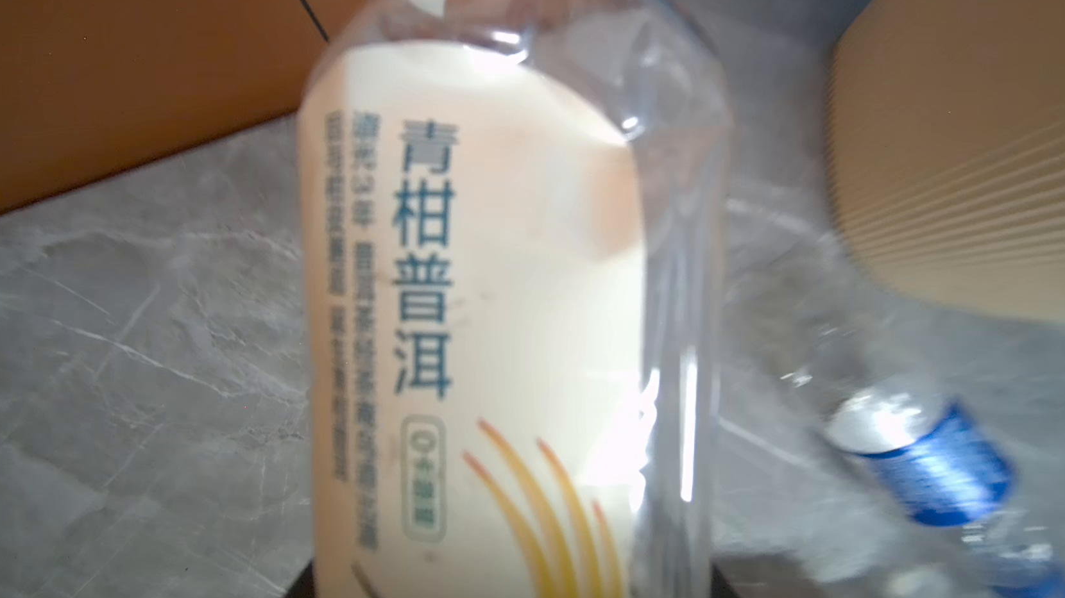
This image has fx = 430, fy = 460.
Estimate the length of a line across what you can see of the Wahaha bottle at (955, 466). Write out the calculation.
Real size ~ 4.9 cm
Edges: (910, 515), (983, 436)
Size in the image = sqrt((983 - 910)**2 + (515 - 436)**2) = 108 px
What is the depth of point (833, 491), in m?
0.25
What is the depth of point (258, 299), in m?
0.28
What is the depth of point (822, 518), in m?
0.25
